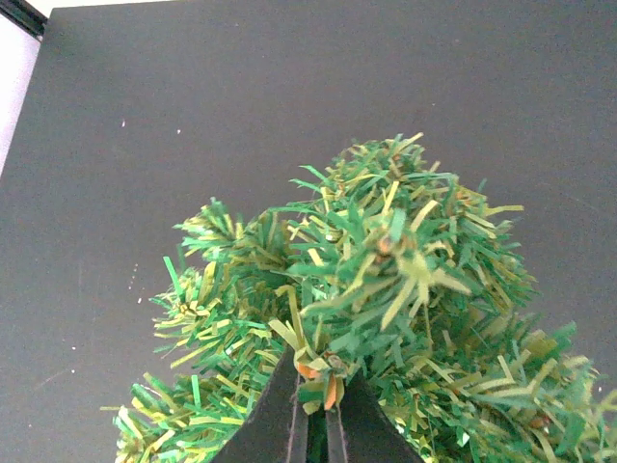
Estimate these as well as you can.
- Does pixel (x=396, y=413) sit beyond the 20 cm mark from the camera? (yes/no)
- no
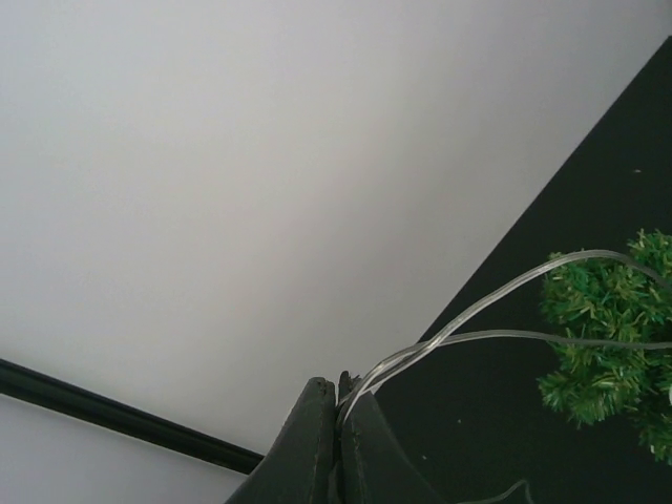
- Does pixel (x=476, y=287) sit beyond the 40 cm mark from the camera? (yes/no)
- yes
